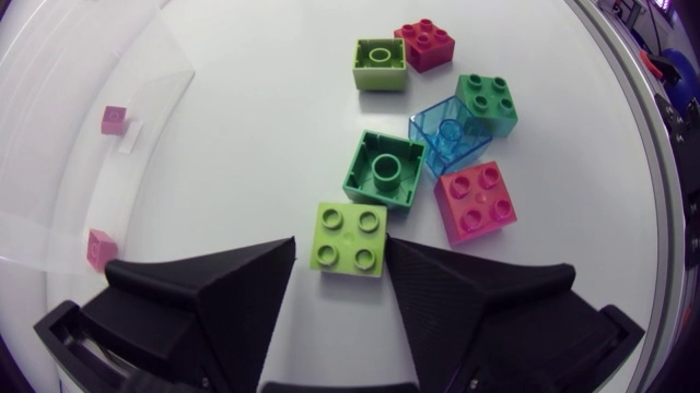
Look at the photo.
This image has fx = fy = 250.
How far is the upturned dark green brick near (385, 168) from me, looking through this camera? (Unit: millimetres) 119
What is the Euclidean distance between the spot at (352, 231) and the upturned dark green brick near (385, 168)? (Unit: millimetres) 36
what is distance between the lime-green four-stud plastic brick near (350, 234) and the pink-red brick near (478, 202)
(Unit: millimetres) 60
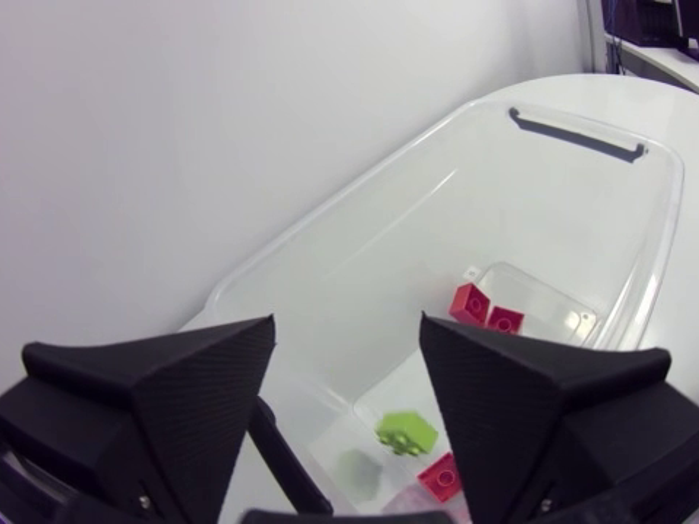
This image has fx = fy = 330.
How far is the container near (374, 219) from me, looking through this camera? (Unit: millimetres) 226
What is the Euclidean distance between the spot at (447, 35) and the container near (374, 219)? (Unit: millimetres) 559
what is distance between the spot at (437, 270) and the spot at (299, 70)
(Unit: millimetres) 336
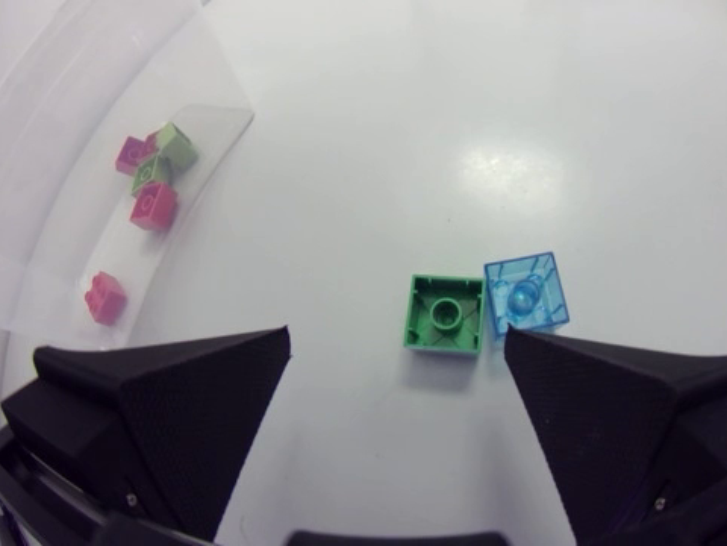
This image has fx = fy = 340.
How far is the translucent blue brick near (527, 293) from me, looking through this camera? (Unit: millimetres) 134
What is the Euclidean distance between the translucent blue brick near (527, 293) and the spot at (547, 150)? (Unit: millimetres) 95
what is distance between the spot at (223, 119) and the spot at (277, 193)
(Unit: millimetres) 85
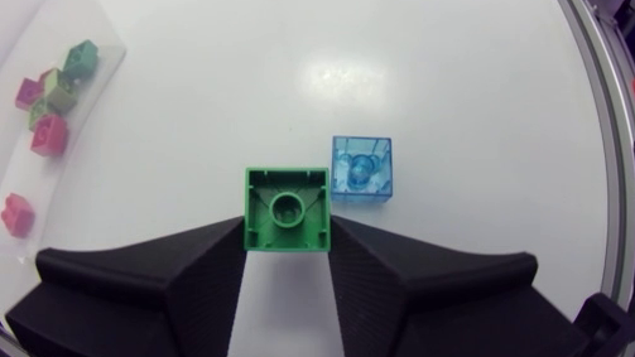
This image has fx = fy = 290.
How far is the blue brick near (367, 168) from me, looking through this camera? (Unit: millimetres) 149
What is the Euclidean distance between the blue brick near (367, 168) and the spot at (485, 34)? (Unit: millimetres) 173
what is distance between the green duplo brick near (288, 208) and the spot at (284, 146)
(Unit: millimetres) 74
